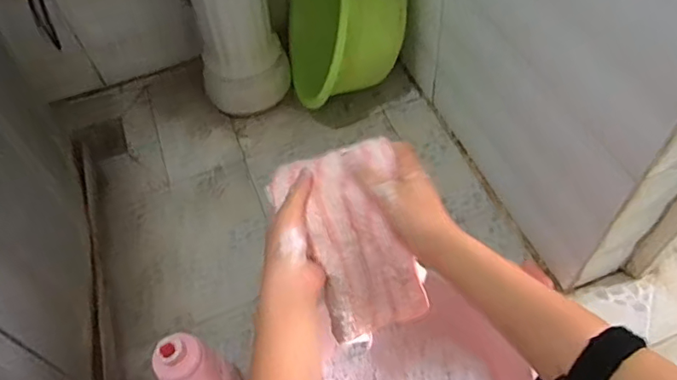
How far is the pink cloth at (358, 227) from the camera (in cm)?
51.7
